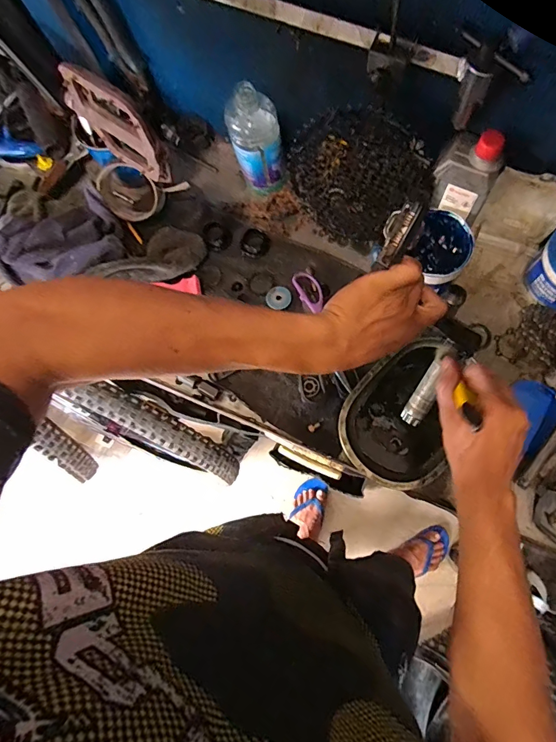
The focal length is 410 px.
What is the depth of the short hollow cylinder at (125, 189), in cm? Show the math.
Edge pixels: (100, 170), (155, 214)
True span ≈ 10.7 cm
Span in the image = √((155 - 100)² + (214 - 170)²) = 70 px
Distance from the camera = focal length · true span / span in the image = 410 · 10.7 / 70 = 62.7 cm
